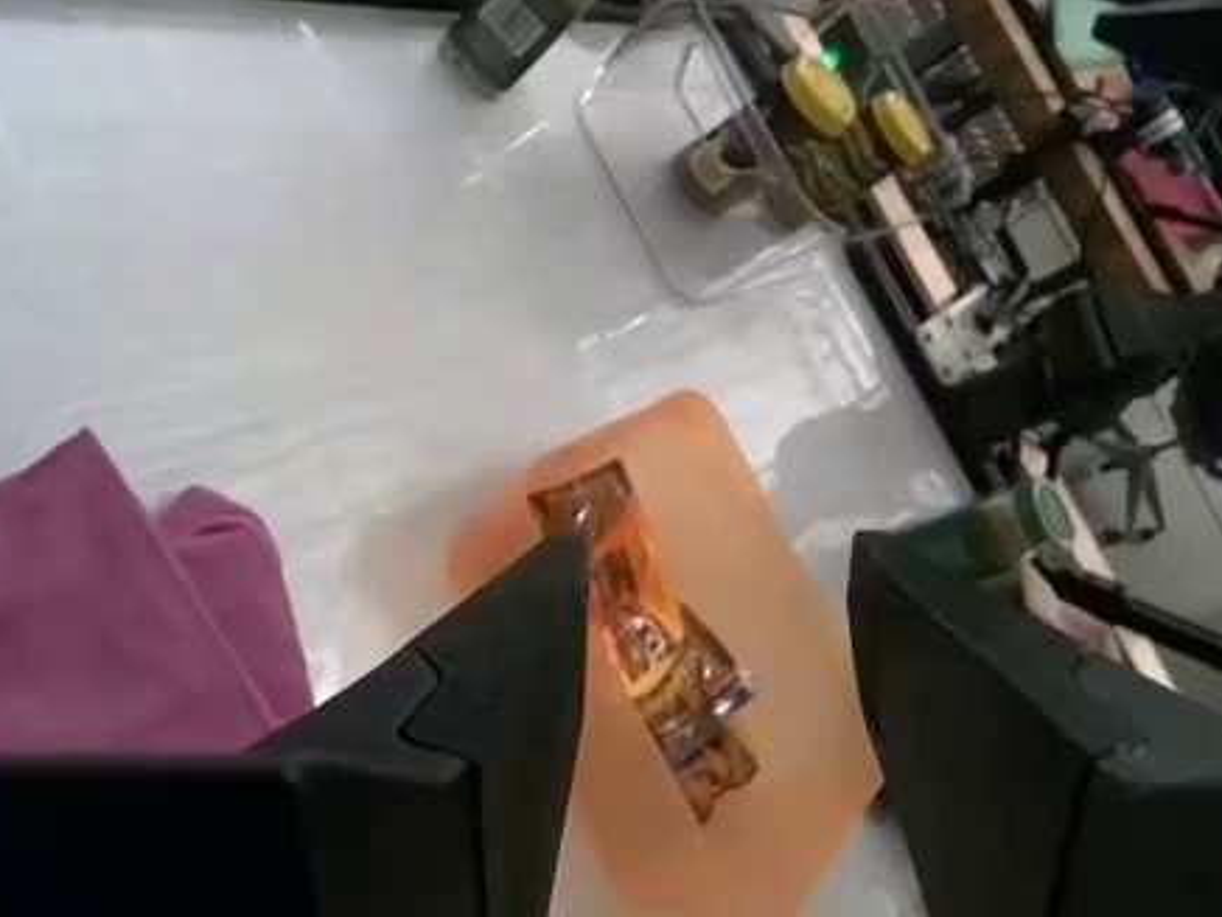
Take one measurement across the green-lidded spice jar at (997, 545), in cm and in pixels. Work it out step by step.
True size ~ 4.1 cm
Opposite edges: (979, 502), (1007, 570)
Size in the image = sqrt((1007 - 979)**2 + (570 - 502)**2) = 74 px
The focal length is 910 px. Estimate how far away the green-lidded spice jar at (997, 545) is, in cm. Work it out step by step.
Distance = focal length * true size / size in the image = 910 * 4.1 / 74 = 50.4 cm
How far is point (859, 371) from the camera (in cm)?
64.8
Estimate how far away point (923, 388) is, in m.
0.702
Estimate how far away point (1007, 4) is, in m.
1.581
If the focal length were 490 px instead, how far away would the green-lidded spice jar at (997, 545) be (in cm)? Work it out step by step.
Distance = focal length * true size / size in the image = 490 * 4.1 / 74 = 27.1 cm
